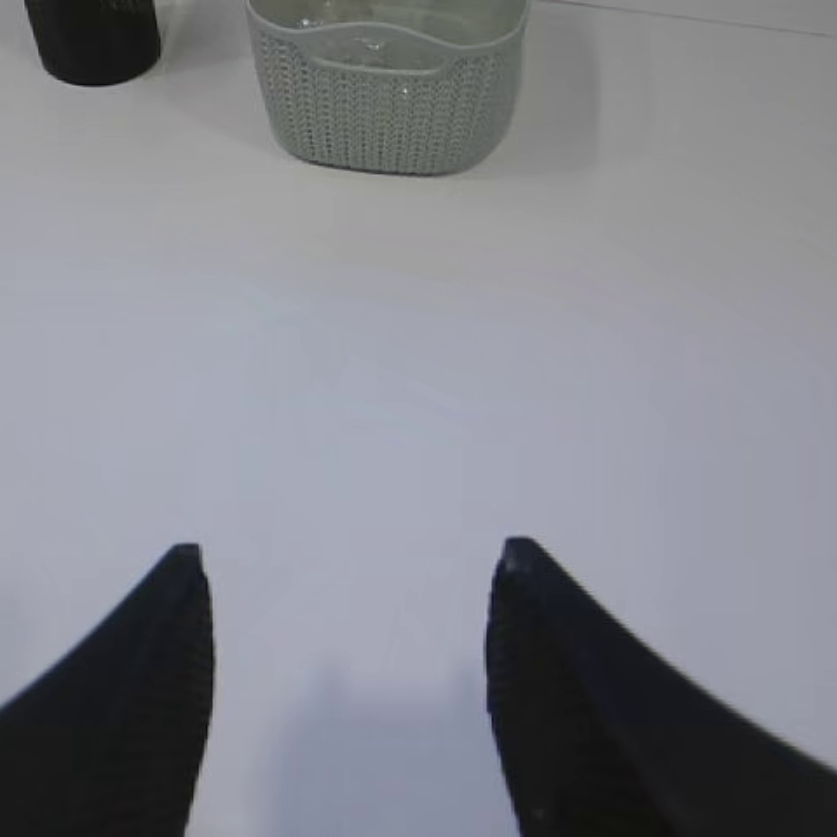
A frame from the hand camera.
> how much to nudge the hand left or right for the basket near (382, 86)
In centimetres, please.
From here, 2.7 cm right.
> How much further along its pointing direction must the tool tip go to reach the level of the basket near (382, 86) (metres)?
About 0.376 m.
